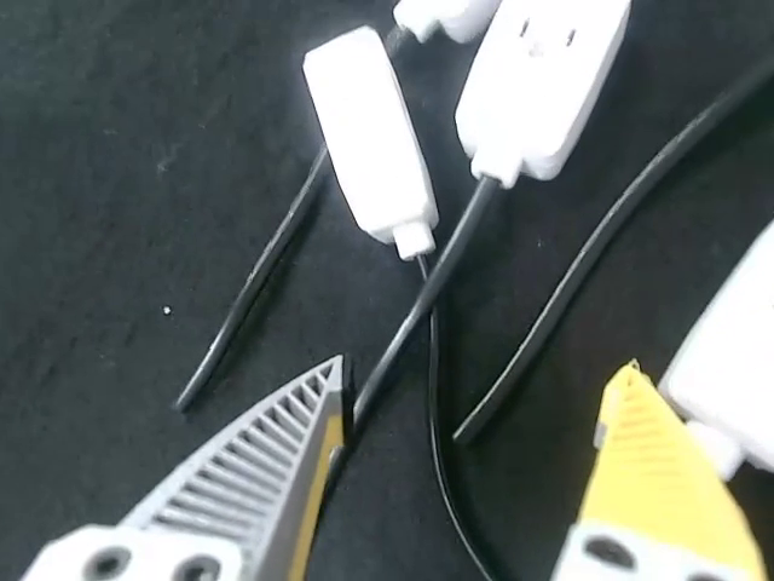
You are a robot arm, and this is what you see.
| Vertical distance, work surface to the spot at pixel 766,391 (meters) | 0.02 |
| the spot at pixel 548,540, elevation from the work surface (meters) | 0.00 |
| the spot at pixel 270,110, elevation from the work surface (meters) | 0.00 |
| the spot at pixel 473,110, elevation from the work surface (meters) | 0.02 |
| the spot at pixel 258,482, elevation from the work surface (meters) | 0.06 |
